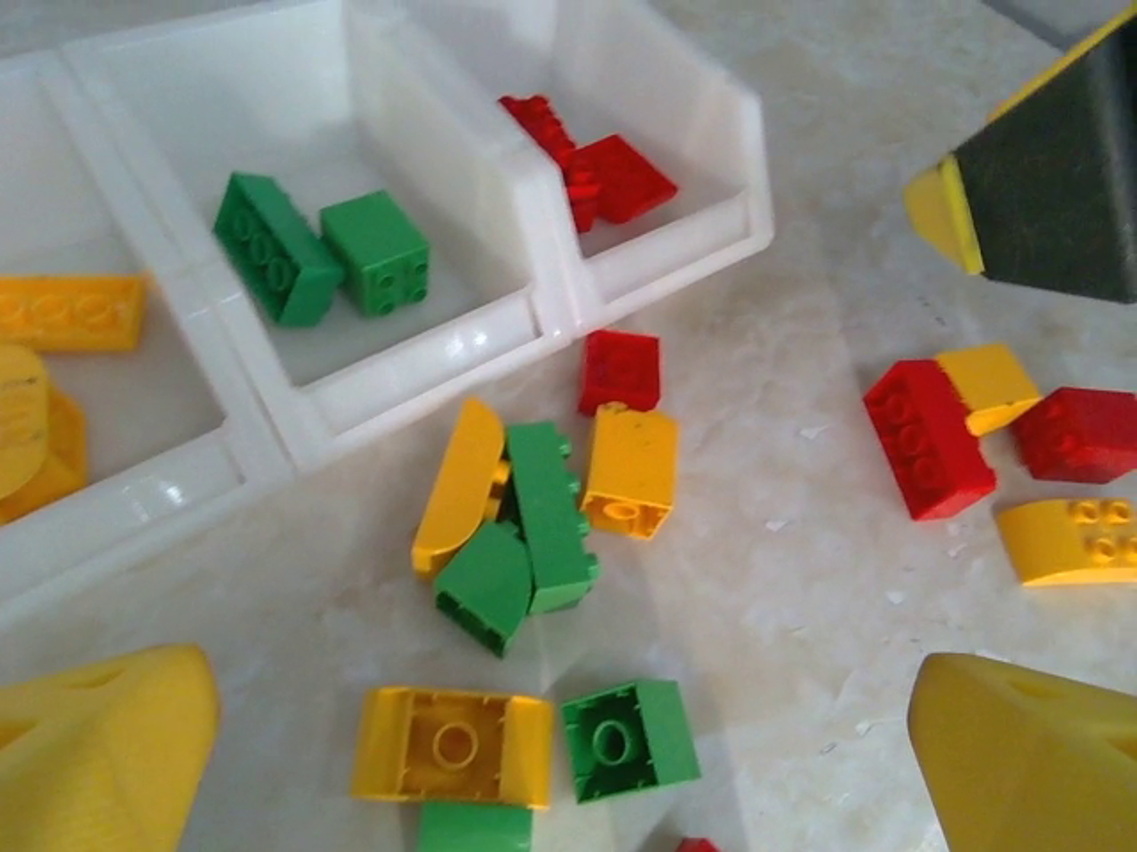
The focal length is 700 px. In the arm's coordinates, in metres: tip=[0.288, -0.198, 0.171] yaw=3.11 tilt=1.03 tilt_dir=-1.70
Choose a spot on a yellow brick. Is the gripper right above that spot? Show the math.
Yellow brick: at (448, 748)
Where the gripper would land: (489, 788)
Gap right in the image ≈ -0.013 m
Gap up in the image ≈ 0.012 m
Image right, in the arm's axes = (cos(yaw), sin(yaw)) = (cos(3.11), sin(3.11)) = (-1.000, 0.032)
Image up, in the arm's axes = (-sin(yaw), cos(yaw)) = (-0.032, -1.000)
Move = gap right * image right + gap up * image up = -0.013 * (-1.000, 0.032) + 0.012 * (-0.032, -1.000) = (0.013, -0.012) m
Target = tip + move = (0.288, -0.198) + (0.013, -0.012) = (0.301, -0.210) m
Length of the move = sqrt(0.013^2 + (-0.012)^2) = 0.018 m
Lined up (within 0.02 m)? 0.018 < 0.02, so yes
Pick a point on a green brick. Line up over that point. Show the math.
Green brick: at (626, 735)
Where the gripper would land: (489, 788)
Gap right in the image ≈ 0.042 m
Gap up in the image ≈ 0.016 m
Image right, in the arm's axes = (cos(yaw), sin(yaw)) = (cos(3.11), sin(3.11)) = (-1.000, 0.032)
Image up, in the arm's axes = (-sin(yaw), cos(yaw)) = (-0.032, -1.000)
Move = gap right * image right + gap up * image up = 0.042 * (-1.000, 0.032) + 0.016 * (-0.032, -1.000) = (-0.043, -0.015) m
Target = tip + move = (0.288, -0.198) + (-0.043, -0.015) = (0.245, -0.213) m
Length of the move = sqrt((-0.043)^2 + (-0.015)^2) = 0.046 m
Lined up before the move (within 0.02 m)? 0.046 >= 0.02, so no
